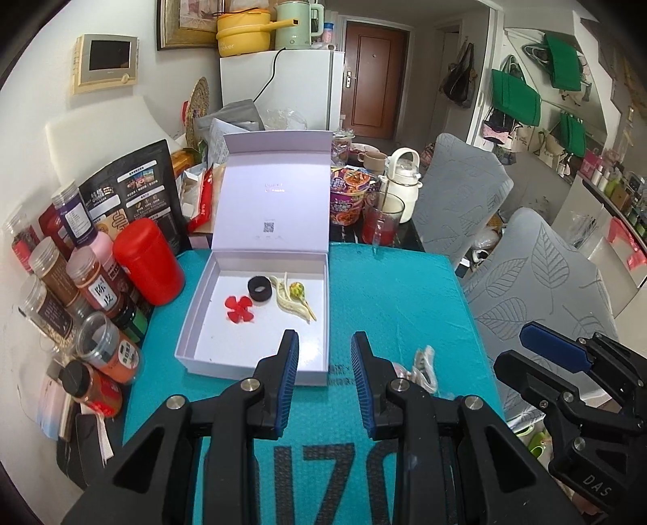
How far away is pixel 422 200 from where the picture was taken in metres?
0.895

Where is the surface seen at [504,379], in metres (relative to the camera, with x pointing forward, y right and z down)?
(0.099, 0.099, 0.058)

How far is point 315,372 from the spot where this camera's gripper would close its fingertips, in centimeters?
19.7

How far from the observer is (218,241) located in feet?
1.458

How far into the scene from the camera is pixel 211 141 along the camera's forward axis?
55.4 centimetres

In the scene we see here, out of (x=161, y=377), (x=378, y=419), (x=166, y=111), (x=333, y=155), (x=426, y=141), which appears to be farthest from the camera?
(x=426, y=141)

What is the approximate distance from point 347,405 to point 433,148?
2536mm

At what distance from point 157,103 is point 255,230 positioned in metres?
0.577

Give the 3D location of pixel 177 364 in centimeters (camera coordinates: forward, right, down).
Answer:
(34.4, -24.1, 15.2)

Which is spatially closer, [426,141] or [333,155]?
[333,155]

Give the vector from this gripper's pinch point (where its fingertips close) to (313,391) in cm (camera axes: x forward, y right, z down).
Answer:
(20.5, -1.2, 13.9)

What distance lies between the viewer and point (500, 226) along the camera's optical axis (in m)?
1.573

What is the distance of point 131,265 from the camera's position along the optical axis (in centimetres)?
33.1

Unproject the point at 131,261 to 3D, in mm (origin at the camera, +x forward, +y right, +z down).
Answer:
(327, -320, -20)

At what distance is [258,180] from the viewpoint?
46.4 cm

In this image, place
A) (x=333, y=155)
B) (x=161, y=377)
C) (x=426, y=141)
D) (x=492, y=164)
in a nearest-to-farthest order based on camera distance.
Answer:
(x=161, y=377), (x=492, y=164), (x=333, y=155), (x=426, y=141)

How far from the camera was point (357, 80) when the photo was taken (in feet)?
9.351

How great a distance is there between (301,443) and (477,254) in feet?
5.702

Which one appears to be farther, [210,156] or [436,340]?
[210,156]

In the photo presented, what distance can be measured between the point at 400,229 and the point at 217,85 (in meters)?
0.991

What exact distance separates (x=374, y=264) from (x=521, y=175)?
2.052 m

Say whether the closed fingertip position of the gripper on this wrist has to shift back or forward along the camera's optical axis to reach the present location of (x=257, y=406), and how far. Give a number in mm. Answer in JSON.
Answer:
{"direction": "back", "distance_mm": 58}

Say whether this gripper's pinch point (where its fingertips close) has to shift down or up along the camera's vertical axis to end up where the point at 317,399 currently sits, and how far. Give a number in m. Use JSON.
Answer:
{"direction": "down", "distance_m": 0.148}

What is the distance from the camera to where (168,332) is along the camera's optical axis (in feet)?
1.259

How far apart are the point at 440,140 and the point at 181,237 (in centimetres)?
94.3

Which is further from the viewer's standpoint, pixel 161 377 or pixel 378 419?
pixel 161 377

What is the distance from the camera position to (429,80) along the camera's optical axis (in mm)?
2134
